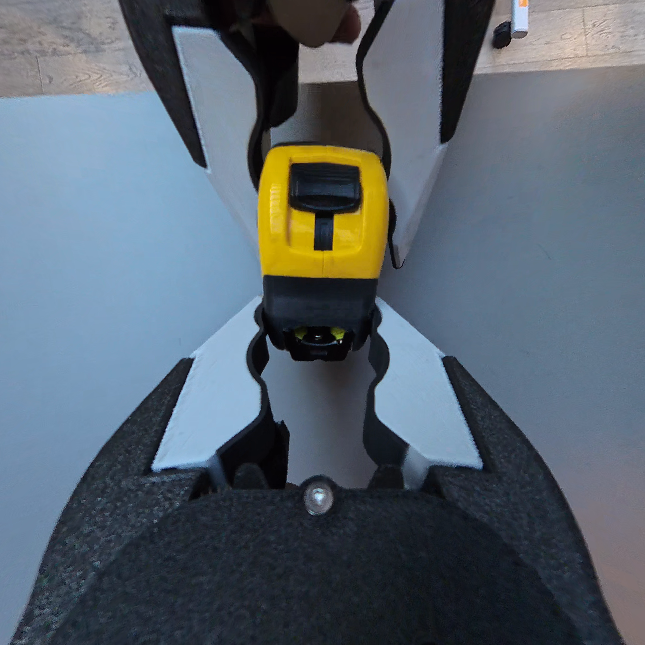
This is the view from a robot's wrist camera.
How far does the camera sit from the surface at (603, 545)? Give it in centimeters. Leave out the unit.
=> 20.3
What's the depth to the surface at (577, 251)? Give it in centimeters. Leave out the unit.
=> 19.5
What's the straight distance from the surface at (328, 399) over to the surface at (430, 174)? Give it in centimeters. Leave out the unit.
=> 14.4
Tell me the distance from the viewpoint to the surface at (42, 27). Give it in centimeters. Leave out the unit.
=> 85.6
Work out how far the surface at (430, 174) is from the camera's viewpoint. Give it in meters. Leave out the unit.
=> 0.107
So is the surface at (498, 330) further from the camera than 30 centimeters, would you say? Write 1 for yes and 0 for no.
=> 0
